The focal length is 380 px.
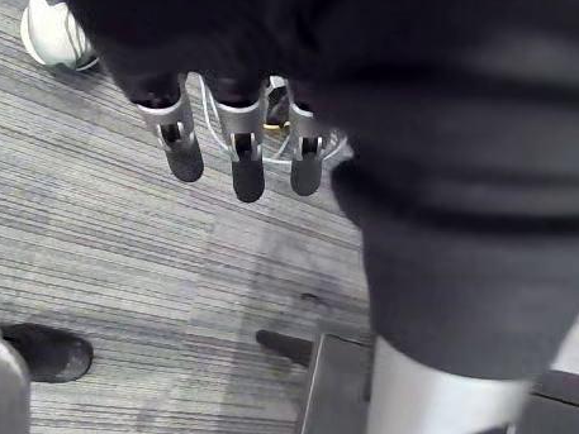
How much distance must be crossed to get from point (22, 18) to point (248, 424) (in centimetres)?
70.6

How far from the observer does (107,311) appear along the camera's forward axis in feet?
1.817

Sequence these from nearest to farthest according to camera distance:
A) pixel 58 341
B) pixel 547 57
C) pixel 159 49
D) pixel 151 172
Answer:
pixel 547 57 < pixel 159 49 < pixel 58 341 < pixel 151 172

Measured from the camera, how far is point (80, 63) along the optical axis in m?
0.579

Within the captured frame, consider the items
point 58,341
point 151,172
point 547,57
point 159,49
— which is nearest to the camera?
point 547,57

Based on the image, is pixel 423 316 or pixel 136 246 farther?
pixel 136 246

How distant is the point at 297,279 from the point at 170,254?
23.1cm

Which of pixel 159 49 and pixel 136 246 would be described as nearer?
pixel 159 49

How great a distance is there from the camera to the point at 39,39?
1.839 feet

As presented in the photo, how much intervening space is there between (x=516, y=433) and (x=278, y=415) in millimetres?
509

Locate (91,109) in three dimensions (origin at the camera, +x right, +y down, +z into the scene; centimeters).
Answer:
(-29.3, -15.8, 58.1)

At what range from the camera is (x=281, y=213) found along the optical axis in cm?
70.0

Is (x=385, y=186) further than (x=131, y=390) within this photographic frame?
No

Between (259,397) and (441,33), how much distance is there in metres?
0.682

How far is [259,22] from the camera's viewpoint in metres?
0.075

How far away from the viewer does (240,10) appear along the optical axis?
2.91 inches

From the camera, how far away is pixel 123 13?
3.19 inches

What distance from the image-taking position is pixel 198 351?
1.984ft

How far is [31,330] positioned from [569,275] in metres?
0.596

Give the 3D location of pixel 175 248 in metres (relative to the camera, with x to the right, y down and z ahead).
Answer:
(-0.182, 0.052, 0.608)

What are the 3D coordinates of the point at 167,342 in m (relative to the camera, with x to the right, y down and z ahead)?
(-0.190, 0.196, 0.585)

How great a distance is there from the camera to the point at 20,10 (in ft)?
1.838

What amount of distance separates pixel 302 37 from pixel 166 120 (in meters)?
0.082
